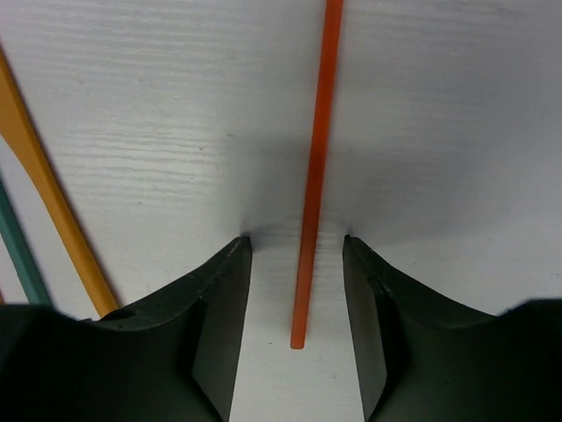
Suppose a detector swapped the horizontal pixel positions of the thin orange utensil at column 297, row 327 and the teal handle at column 14, row 238, with x growing rightward. Would the x-value it gives the teal handle at column 14, row 238 be too small or too large? too large
Were the teal handle at column 14, row 238 and the thin orange utensil at column 297, row 327 swapped, would the camera then see the thin orange utensil at column 297, row 327 to the right or left of the teal handle at column 14, row 238? left
A caption banner slides in from one edge of the photo. From which edge, top or bottom, must it come to cover the thin orange utensil at column 297, row 327 before the teal handle at column 14, row 238? bottom
